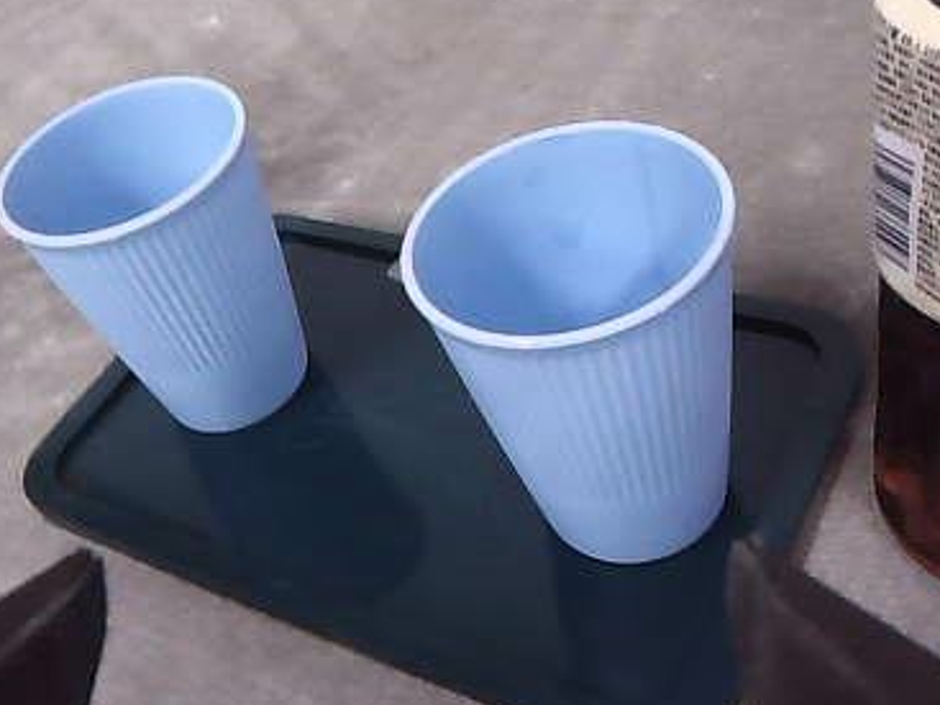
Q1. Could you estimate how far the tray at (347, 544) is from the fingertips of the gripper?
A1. approx. 24.6cm

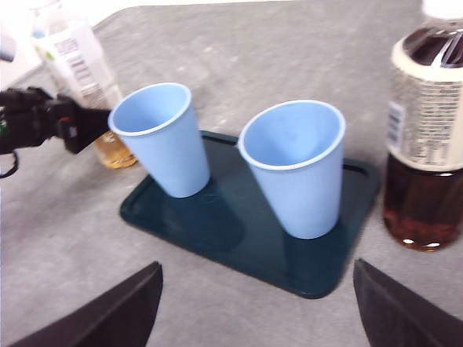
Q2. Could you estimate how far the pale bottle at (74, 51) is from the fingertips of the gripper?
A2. approx. 33.3cm

